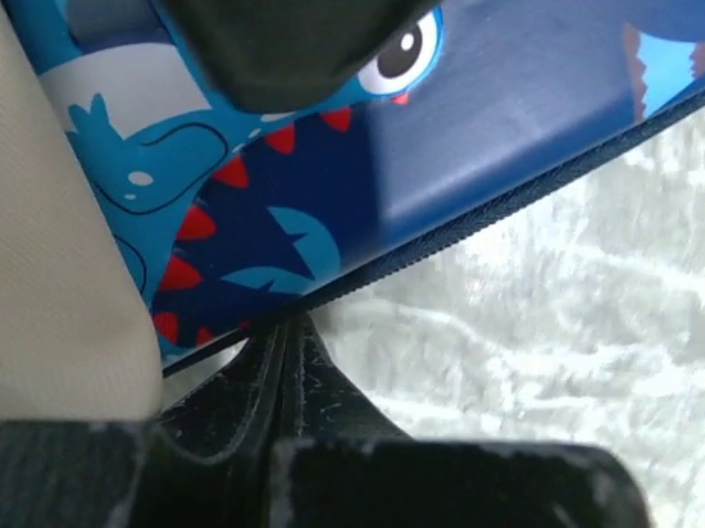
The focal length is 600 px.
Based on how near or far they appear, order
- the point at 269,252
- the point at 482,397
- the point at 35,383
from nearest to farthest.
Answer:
the point at 35,383, the point at 269,252, the point at 482,397

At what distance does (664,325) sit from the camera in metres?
0.158

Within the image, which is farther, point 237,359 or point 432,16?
point 237,359

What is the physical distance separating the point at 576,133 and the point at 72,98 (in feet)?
0.251

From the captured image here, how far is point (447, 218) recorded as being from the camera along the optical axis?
10.1 cm

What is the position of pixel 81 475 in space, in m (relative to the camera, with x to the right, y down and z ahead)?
(-0.015, 0.012, 0.032)

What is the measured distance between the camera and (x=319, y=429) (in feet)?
0.256

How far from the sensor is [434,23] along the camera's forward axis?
3.41 inches

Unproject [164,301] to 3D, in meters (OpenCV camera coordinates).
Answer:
(-0.033, 0.006, 0.102)

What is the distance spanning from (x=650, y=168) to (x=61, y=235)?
12.5 centimetres

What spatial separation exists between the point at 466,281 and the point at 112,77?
9.6cm

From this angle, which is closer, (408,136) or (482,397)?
(408,136)

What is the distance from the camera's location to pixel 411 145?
0.093 m

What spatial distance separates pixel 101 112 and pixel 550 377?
13.0 centimetres

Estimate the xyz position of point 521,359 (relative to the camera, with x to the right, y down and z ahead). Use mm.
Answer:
(44, 25, 160)

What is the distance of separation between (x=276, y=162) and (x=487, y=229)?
69mm

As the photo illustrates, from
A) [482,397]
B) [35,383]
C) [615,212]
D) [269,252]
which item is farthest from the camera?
[482,397]

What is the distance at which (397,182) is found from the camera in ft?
0.311

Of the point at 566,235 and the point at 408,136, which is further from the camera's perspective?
the point at 566,235

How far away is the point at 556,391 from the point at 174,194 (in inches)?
4.68

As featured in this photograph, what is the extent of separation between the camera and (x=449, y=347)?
0.158 m

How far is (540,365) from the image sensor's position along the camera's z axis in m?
0.162

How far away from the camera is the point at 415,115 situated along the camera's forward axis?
9.1 cm
